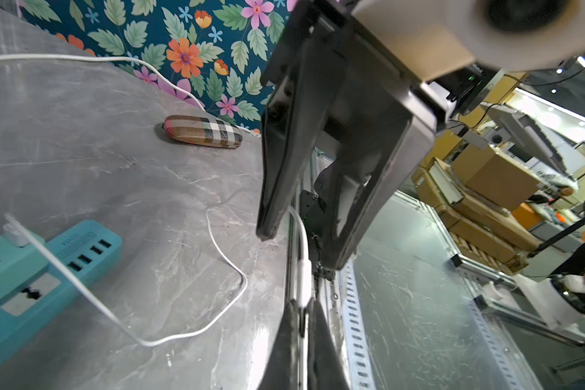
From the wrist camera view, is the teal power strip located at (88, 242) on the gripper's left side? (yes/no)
Yes.
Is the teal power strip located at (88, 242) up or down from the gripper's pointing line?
Down.
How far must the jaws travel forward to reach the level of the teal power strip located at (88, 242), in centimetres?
Roughly 14 centimetres.
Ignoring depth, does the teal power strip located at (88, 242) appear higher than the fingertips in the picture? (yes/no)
Yes.
